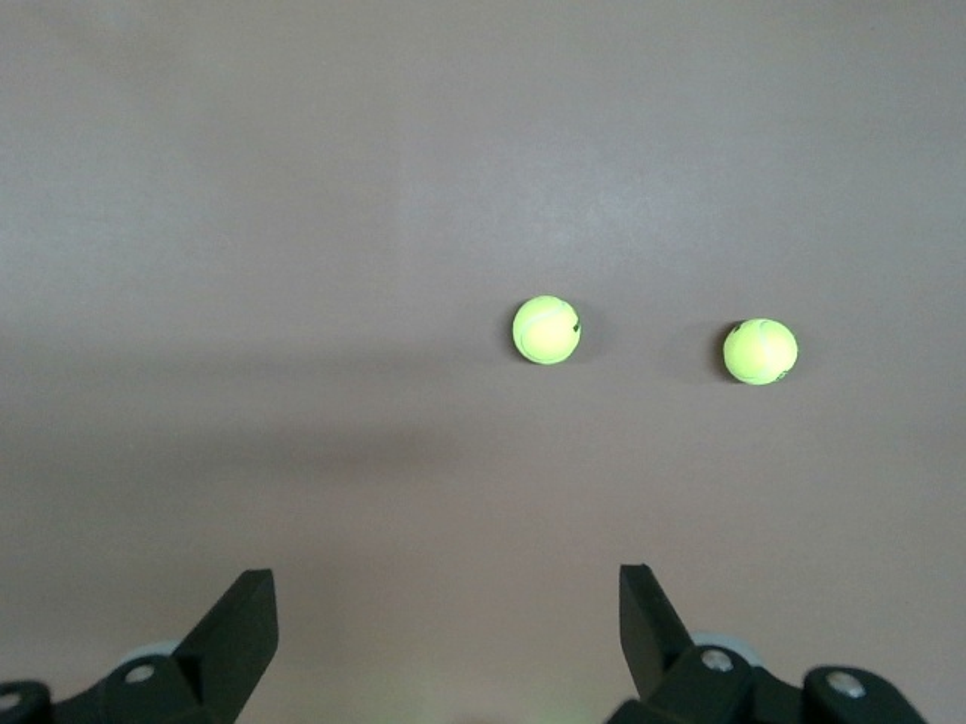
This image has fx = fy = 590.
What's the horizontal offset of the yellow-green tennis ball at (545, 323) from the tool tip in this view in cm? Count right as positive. 7.0
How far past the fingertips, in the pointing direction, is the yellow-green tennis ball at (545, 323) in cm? 40.0
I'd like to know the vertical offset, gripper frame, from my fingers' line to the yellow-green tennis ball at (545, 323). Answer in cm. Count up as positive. 5.3
